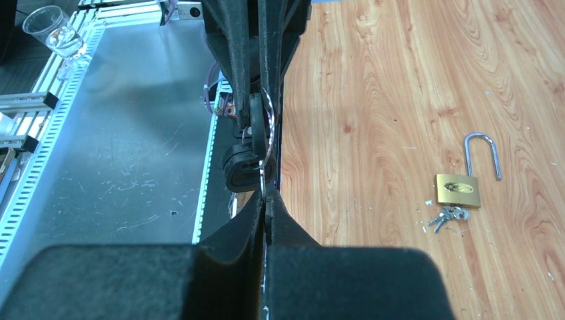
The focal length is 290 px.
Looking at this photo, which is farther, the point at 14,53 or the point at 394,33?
the point at 14,53

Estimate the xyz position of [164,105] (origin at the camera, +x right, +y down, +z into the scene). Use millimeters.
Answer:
(-237, -108, 586)

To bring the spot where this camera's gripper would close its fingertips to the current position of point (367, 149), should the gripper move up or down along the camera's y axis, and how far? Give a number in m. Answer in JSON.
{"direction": "up", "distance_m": 0.035}

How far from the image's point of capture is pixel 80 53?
69.6 cm

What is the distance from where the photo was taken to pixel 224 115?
1.801ft

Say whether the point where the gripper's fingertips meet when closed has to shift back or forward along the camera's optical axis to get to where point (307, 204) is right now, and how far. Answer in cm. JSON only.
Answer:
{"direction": "forward", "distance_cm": 30.2}

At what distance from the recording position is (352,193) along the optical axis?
0.45 meters

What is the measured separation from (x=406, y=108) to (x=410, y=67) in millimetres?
97

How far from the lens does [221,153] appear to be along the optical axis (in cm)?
51.1

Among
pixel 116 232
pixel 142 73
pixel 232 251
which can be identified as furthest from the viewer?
pixel 142 73

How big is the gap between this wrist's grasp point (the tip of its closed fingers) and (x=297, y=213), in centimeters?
30.7

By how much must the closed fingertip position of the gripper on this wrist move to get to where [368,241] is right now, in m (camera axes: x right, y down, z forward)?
(0.133, 0.100, 0.264)

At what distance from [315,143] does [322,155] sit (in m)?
0.03

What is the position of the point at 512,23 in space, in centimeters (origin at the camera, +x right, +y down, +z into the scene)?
(44.7, -26.0, 54.8)

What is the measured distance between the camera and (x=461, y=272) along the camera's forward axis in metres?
0.38

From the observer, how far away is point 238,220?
0.324 feet

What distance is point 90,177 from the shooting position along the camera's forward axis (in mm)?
533

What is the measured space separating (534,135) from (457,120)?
109 millimetres

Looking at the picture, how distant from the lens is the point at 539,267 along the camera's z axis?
0.37 meters

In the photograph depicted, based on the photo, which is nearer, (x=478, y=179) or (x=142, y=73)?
(x=478, y=179)

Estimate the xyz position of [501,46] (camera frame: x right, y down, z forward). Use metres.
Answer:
(0.412, -0.208, 0.529)

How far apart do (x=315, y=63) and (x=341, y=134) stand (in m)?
0.17

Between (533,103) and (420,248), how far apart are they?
0.32 metres

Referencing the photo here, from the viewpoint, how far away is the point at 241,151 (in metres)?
0.13

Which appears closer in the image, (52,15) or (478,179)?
(478,179)

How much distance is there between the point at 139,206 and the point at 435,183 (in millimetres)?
480

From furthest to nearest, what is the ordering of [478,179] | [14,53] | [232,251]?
[14,53] > [478,179] > [232,251]
